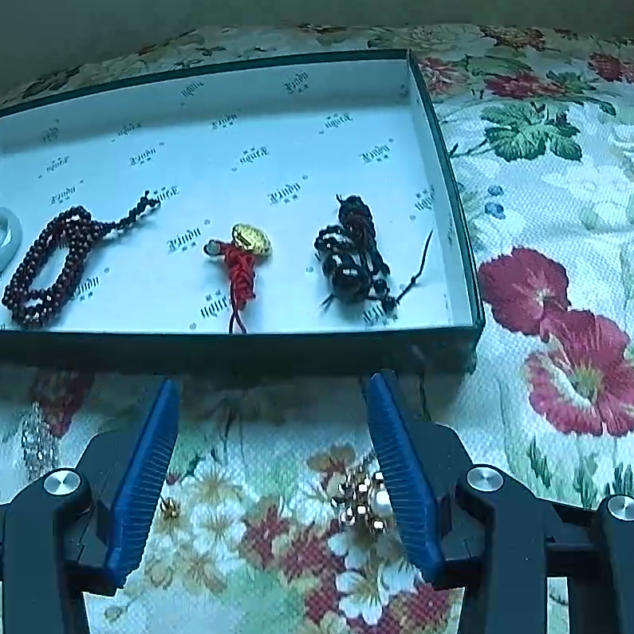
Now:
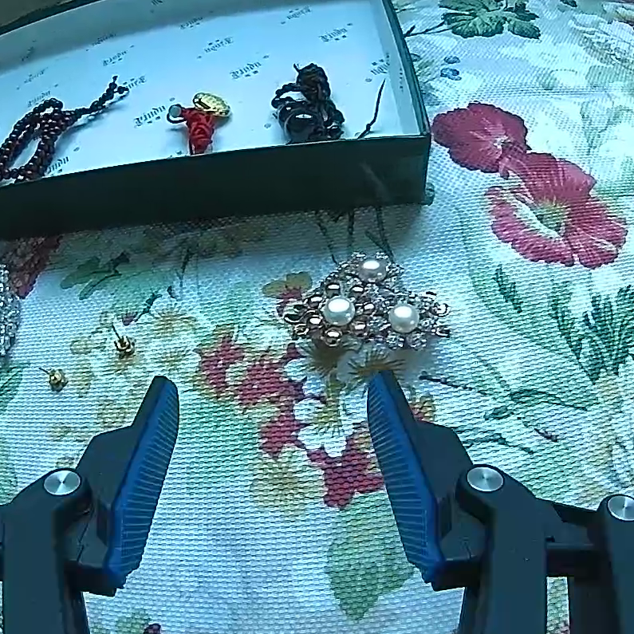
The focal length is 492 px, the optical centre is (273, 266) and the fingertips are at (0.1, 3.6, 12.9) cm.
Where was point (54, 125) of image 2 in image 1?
[82, 241]
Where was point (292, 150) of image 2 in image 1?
[344, 334]
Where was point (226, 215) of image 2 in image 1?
[268, 374]
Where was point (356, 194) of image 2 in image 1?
[401, 366]
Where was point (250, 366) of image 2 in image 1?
[295, 539]
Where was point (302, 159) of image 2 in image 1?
[354, 341]
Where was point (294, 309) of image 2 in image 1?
[339, 489]
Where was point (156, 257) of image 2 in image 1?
[198, 415]
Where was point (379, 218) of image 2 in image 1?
[421, 387]
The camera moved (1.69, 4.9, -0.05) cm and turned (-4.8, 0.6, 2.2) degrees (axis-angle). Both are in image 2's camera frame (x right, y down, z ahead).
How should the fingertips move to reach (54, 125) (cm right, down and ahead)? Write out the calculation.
Same point in image 1: (82, 241)
Lens distortion: too large to triangulate
Depth ~ 25.3 cm
Right of the camera ~ -12.5 cm
Down from the camera ~ -8.1 cm
Offset = (right, down, depth) - fingertips = (-12.5, -8.1, 25.3) - (0.1, 3.6, 12.9) = (-12.6, -11.7, 12.4) cm
Is that point where the fingertips would close? no
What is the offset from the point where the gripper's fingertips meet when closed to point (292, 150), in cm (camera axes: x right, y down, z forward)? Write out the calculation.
Same point in image 1: (344, 334)
Lens distortion: small
Corrected for the turn = (344, 334) rotated by (4.8, -0.6, -2.2) degrees = (340, 290)
Parallax in y = 290 - 150 = 140 px
Pixels from centre = 290 - 266 = 24 px
Depth = (focal length * move down - pixels from centre * move ahead) / parallax = (492 * 4.9 - 24 * (-0.05)) / 140 = (2410.8 - (-1.2)) / 140 = 2412 / 140 = 17.2 cm
Right of the camera = (x - centre x) * depth / focal length = (292 - 273) * 17.2 / 492 = 0.7 cm
Down from the camera = (y - centre y) * depth / focal length = (150 - 266) * 17.2 / 492 = -4.1 cm
Offset = (right, down, depth) - fingertips = (0.7, -4.1, 17.2) - (0.1, 3.6, 12.9) = (0.6, -7.7, 4.3) cm
Is that point where the fingertips would close? no
